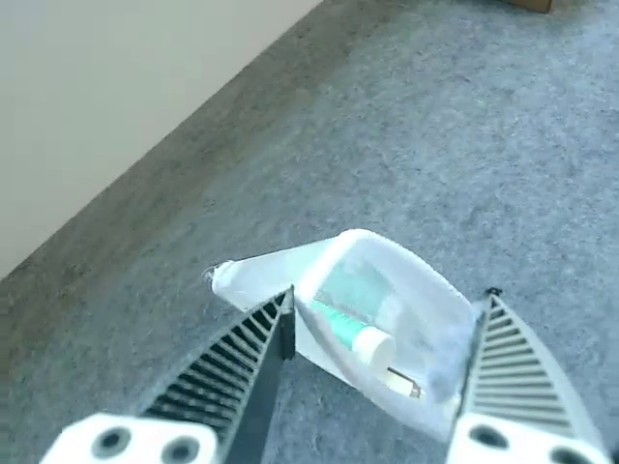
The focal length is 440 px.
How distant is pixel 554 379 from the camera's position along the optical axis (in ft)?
0.274

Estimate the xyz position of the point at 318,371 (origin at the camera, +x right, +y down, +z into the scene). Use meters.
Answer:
(0.007, 0.105, 0.332)

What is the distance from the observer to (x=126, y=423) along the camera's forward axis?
0.249 ft

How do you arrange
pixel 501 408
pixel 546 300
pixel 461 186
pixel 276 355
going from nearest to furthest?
1. pixel 501 408
2. pixel 276 355
3. pixel 546 300
4. pixel 461 186

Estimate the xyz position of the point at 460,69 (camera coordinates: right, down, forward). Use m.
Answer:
(0.150, -0.162, 0.435)

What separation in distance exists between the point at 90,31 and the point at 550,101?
0.414m

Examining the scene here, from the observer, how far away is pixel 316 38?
0.517 metres

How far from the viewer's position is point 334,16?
527mm

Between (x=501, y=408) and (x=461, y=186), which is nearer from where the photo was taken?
(x=501, y=408)

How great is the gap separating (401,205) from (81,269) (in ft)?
1.057

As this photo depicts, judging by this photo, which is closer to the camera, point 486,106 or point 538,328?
point 538,328

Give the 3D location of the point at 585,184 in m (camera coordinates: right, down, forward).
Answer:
(0.216, -0.038, 0.344)

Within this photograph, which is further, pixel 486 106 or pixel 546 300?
pixel 486 106

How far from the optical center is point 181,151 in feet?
1.597

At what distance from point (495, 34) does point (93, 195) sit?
45.8 centimetres

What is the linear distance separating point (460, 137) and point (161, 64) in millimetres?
311

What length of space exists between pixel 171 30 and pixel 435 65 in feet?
0.886

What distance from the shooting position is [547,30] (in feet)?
1.404

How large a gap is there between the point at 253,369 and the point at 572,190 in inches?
13.14

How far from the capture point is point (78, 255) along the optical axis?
0.453 m

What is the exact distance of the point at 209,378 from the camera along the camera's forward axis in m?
0.096

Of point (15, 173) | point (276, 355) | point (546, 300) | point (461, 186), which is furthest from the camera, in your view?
point (15, 173)

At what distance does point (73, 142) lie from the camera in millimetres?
440
